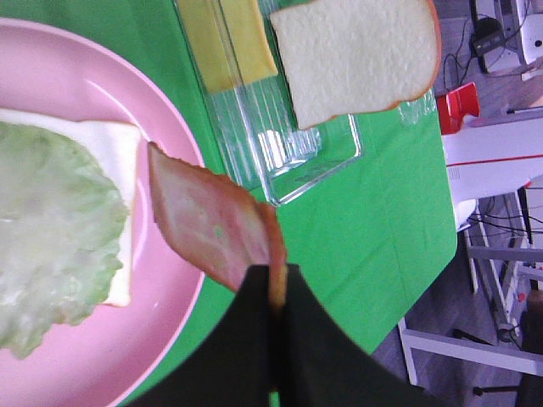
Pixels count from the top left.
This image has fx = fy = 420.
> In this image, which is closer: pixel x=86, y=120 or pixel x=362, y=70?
Of pixel x=86, y=120 and pixel x=362, y=70, the lower depth value goes to pixel x=86, y=120.
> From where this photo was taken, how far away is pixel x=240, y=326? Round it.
By my estimate, pixel x=240, y=326 is 0.08 m from the camera.
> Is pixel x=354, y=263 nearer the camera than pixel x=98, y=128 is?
No.
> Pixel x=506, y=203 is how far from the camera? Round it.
Pixel x=506, y=203 appears at a camera distance of 3.57 m.
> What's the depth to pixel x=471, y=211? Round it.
The depth of pixel x=471, y=211 is 1.97 m.
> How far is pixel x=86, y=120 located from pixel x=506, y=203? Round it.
Straight-line distance, pixel x=86, y=120 to pixel x=506, y=203: 3.95 m.
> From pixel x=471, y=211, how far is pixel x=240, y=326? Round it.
Pixel x=240, y=326 lies at a distance from pixel x=471, y=211 of about 2.11 m.
